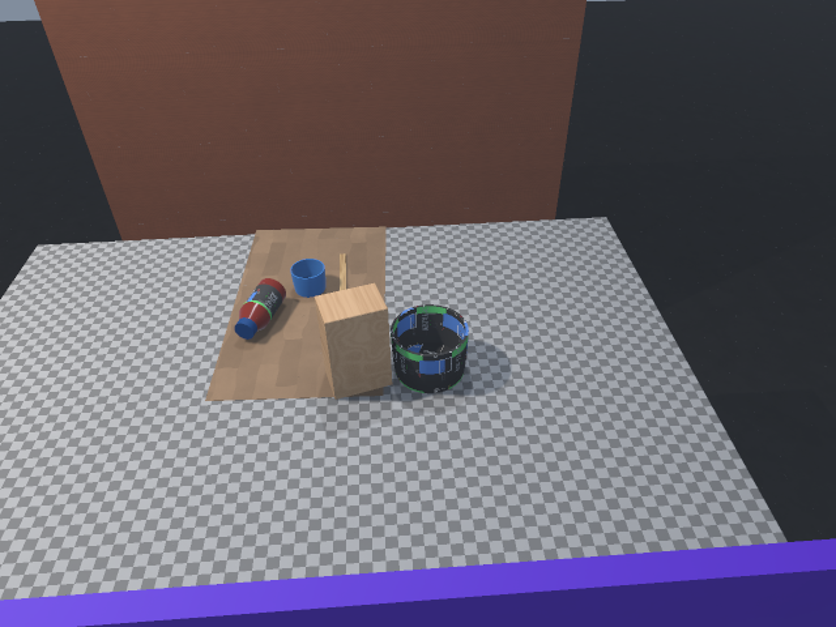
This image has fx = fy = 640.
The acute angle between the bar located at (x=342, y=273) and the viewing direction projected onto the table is 5°.
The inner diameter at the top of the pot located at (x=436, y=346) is 3.7 inches.
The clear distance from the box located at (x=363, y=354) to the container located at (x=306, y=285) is 6.6 inches.
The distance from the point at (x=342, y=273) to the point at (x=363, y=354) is 10.8 inches.
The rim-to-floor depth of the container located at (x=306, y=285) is 1.3 inches.
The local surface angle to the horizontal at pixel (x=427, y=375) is 87°.
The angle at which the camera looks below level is 40°.
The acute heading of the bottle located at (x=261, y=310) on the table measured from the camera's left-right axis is 76°.
